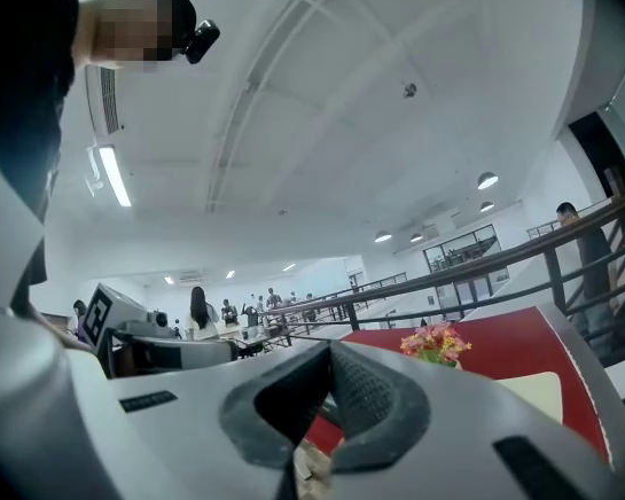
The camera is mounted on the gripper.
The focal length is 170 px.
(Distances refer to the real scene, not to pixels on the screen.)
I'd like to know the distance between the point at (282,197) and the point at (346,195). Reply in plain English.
Straight-line distance, the point at (282,197) to the point at (346,195): 183 cm.
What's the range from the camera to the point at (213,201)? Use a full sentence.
The camera is separated from the point at (213,201) by 353 cm.
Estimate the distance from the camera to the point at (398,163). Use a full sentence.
The camera sees the point at (398,163) at a depth of 380 cm.
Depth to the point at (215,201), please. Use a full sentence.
The estimated depth of the point at (215,201) from the camera is 355 cm.
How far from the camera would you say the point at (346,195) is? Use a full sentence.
Along the camera's viewing axis, the point at (346,195) is 486 cm out.
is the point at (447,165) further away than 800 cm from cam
No
